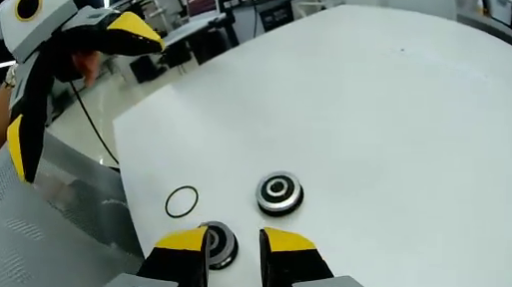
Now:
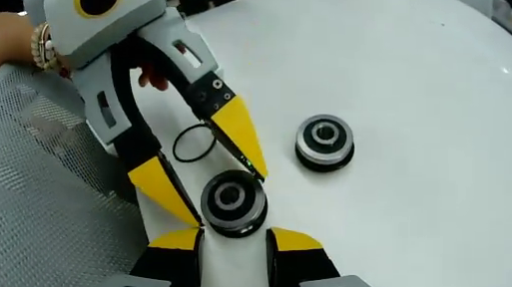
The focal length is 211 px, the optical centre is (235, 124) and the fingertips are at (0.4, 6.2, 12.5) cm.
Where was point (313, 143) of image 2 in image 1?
[268, 196]
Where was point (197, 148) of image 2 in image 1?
[183, 206]
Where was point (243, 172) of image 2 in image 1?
[217, 223]
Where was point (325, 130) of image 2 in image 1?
[277, 185]
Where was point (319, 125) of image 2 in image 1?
[273, 181]
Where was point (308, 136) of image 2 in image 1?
[263, 191]
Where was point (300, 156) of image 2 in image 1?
[260, 207]
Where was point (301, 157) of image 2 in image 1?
[260, 208]
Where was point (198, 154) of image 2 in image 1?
[185, 211]
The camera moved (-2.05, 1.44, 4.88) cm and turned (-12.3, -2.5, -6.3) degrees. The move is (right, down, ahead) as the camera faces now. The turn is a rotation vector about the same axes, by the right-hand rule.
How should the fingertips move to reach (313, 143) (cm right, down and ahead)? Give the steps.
Match in image 1: (268, 196)
Lens distortion: small
With the camera's turn undone = (268, 196) rotated by (12.3, 2.5, 6.3) degrees = (270, 152)
Disparity in x = 270 − 313 = -43 px
Pixels from centre = 270 − 235 = 35 px
Depth = (focal length × move right − pixels from centre × move ahead) ÷ disparity = (211 × (-2.05) − 35 × 4.88) ÷ (-43) = (-432.55 − 170.8) ÷ (-43) = -603.35 ÷ (-43) = 14.0 cm
Right of the camera ≈ 5.5 cm
Down from the camera ≈ 1.3 cm
Offset = (right, down, depth) − fingertips = (5.5, 1.3, 14.0) − (0.4, 6.2, 12.5) = (5.1, -4.9, 1.5) cm
Between the fingers? no
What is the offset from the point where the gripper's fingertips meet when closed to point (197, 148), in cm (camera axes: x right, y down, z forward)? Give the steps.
Match in image 1: (183, 206)
Lens distortion: small
With the camera's turn undone = (183, 206) rotated by (12.3, 2.5, 6.3) degrees = (189, 152)
Disparity in x = 189 − 197 = -8 px, too small to triangulate
Depth ≈ 18.6 cm
Right of the camera = (x − centre x) × depth ÷ focal length = (197 − 235) × 18.6 ÷ 211 = -3.3 cm
Down from the camera = (y − centre y) × depth ÷ focal length = (148 − 124) × 18.6 ÷ 211 = 2.1 cm
Offset = (right, down, depth) − fingertips = (-3.3, 2.1, 18.6) − (0.4, 6.2, 12.5) = (-3.7, -4.1, 6.1) cm
Between the fingers? no
